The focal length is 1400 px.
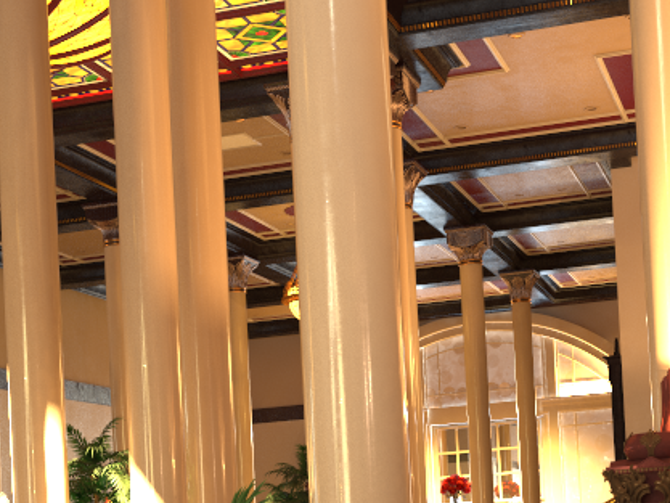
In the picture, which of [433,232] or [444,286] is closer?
[433,232]

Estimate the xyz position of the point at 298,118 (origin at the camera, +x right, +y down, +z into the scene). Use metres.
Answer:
(-0.13, -0.44, 4.95)

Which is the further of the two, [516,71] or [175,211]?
[516,71]

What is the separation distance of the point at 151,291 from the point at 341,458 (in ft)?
14.3

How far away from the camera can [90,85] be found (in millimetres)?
15523

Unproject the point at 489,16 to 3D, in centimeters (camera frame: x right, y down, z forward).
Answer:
(142, -213, 1347)

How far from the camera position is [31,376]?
29.4ft

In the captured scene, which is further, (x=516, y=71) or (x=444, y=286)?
(x=444, y=286)

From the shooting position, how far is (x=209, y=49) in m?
10.0

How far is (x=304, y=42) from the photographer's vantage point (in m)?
4.96

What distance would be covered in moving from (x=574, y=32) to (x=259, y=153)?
5126 mm

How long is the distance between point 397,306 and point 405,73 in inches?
391

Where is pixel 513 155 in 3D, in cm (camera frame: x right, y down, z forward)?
(230, -121, 1843)

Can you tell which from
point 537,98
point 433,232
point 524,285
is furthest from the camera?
point 524,285

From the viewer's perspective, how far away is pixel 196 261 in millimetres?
9658

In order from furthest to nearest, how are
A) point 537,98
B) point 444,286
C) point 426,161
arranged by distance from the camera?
point 444,286 > point 426,161 > point 537,98

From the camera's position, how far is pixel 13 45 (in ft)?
30.9

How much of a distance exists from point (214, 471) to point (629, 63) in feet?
27.3

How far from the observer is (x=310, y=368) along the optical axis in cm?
477

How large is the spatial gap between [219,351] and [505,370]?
21.2 meters

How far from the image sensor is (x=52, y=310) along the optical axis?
30.0 ft

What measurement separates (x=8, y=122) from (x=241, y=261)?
1364cm

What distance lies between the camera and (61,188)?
19.7m
